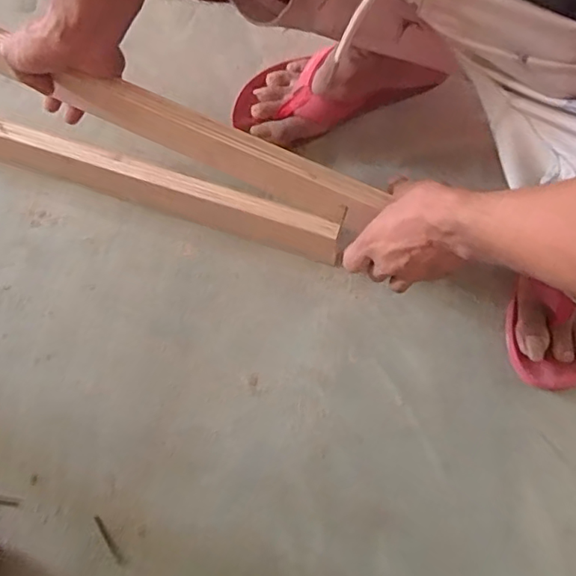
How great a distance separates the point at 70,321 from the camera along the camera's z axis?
0.600 meters

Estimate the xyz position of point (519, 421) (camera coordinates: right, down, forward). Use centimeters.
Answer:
(23.1, 13.3, 54.8)

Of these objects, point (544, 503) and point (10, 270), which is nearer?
point (544, 503)

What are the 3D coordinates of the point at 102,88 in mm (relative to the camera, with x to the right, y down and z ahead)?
(-171, -183, 502)

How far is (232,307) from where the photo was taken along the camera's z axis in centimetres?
59.5

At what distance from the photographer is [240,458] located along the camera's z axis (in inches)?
21.58

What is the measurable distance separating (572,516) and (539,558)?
51 millimetres

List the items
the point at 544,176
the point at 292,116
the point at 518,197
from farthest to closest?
the point at 292,116, the point at 544,176, the point at 518,197

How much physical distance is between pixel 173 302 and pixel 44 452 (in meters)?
0.198

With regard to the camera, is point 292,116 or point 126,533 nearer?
point 126,533

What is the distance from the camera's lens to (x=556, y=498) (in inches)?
20.76

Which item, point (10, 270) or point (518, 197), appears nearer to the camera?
point (518, 197)

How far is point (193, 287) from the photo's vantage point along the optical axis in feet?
1.995

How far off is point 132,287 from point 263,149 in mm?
231

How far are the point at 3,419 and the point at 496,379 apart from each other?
0.507m

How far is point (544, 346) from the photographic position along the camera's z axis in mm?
542

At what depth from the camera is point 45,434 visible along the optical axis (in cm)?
56.8

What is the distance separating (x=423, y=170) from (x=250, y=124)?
0.212 meters

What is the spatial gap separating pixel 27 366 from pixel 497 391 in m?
0.491

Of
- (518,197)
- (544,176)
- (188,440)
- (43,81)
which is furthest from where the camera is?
(188,440)

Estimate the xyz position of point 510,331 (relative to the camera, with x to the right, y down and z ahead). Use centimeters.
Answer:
(22.8, 4.5, 56.2)

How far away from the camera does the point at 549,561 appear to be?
51.1 cm

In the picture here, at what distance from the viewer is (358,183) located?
486 mm
